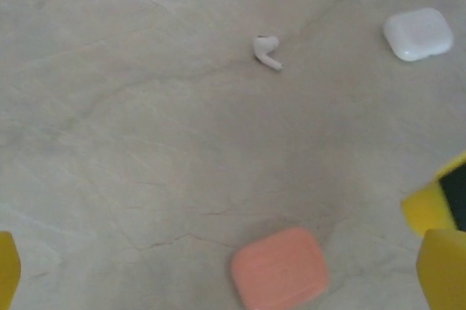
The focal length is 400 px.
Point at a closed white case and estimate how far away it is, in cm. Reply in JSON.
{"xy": [419, 34], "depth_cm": 34.2}
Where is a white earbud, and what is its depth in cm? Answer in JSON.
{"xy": [262, 46], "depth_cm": 32.1}
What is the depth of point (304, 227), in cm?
28.0
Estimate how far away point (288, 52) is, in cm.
33.5
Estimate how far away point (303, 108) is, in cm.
31.7
